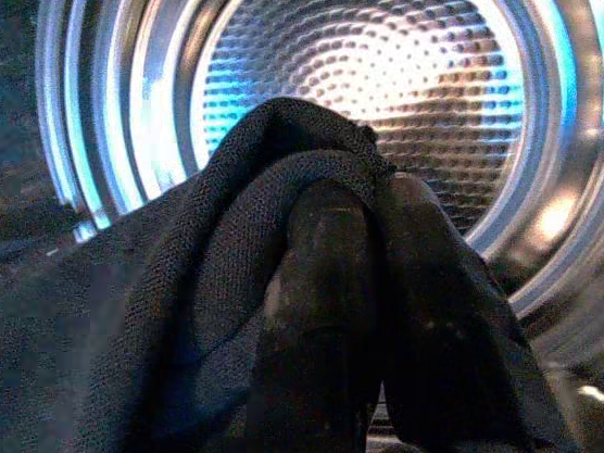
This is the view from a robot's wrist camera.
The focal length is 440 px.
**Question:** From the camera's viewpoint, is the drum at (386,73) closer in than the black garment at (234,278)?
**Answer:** no

